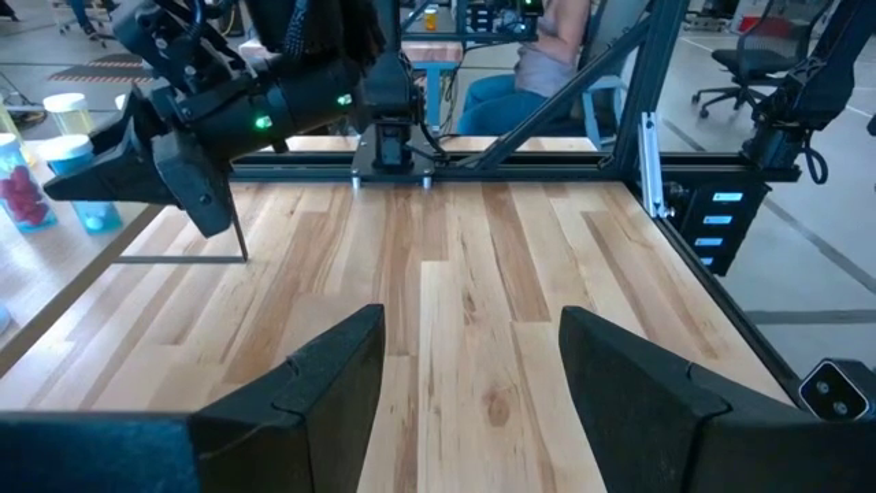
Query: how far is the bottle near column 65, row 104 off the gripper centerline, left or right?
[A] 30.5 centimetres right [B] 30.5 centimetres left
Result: B
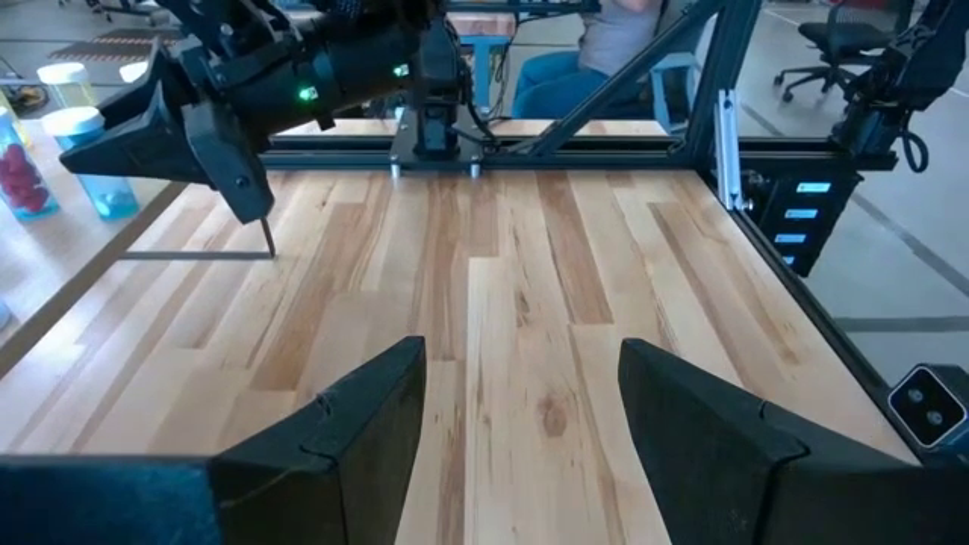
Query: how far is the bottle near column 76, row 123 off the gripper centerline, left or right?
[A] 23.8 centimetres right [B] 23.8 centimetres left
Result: B
